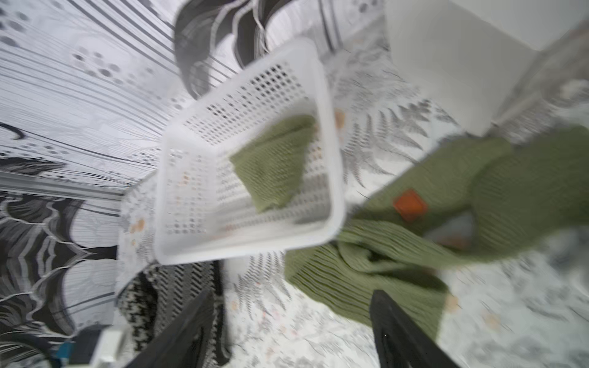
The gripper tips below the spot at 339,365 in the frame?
No.
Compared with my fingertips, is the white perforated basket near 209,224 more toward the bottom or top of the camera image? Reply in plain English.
The white perforated basket near 209,224 is nearer the top of the camera image than the fingertips.
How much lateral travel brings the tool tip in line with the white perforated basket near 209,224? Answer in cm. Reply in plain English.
That's 18.2 centimeters to the left.
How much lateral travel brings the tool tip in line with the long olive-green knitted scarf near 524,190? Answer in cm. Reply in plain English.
That's 23.8 centimeters to the right.
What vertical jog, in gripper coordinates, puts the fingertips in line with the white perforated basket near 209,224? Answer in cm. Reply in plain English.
It's 18.6 centimeters down in the gripper's frame.
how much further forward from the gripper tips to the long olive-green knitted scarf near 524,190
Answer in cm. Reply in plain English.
I'd say 12.6 centimeters.
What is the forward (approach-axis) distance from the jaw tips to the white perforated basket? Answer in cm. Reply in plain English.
30.2 centimeters along the approach axis.
